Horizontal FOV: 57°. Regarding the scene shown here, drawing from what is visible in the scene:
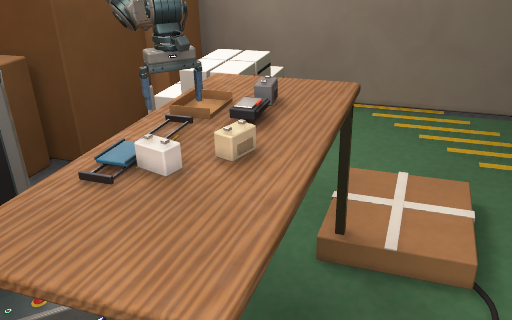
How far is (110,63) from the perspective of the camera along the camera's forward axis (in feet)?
10.291

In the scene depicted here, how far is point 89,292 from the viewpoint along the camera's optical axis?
2.445 ft

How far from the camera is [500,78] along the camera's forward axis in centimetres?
347.1

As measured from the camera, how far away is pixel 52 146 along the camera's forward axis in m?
3.046

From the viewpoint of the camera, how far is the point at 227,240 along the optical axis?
863 mm

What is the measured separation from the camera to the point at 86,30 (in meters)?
2.880

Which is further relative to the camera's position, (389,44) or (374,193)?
(389,44)

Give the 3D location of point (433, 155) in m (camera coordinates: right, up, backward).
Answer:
(1.119, 0.028, -2.971)

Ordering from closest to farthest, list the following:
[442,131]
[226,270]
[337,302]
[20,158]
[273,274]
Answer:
[226,270] → [20,158] → [337,302] → [273,274] → [442,131]

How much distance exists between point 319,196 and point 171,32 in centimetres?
168.2

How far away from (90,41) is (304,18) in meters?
1.699

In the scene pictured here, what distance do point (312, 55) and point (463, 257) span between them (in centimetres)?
241.3

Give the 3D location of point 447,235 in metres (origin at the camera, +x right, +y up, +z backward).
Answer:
(0.801, -0.316, -1.973)

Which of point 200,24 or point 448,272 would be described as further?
point 200,24

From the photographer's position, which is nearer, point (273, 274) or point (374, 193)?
point (273, 274)

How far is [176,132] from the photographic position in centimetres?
134.3

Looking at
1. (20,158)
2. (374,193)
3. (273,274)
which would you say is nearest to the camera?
(20,158)

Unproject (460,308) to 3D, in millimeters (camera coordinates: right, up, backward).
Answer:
(764, -555, -1761)

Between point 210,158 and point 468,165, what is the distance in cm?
215.4

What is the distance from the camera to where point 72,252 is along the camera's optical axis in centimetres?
84.2

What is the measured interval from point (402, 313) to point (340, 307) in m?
0.226

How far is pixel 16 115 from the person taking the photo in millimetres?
2695

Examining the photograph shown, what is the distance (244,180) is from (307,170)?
0.154 m
